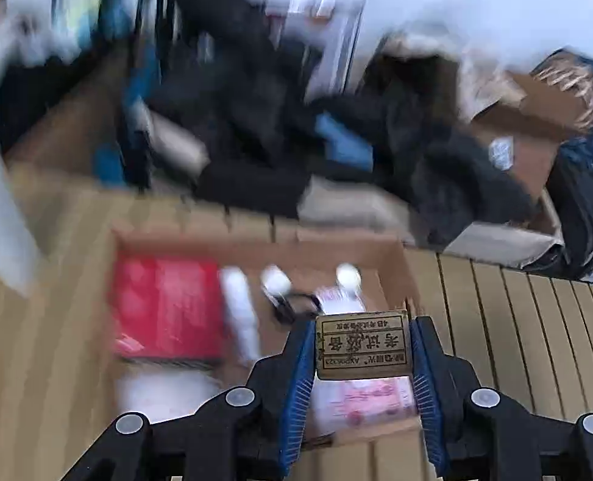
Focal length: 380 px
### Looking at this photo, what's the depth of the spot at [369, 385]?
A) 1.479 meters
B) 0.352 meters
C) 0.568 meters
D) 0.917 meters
B

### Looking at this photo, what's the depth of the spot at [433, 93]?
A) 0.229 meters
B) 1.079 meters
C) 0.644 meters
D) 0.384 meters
C

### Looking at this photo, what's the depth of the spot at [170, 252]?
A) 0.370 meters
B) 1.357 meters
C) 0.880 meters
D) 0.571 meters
A

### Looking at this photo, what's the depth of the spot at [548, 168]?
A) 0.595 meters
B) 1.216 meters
A

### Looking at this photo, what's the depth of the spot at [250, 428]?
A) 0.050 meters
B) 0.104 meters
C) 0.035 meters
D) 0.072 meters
D

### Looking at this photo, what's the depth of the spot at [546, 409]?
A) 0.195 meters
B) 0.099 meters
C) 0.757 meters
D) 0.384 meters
D

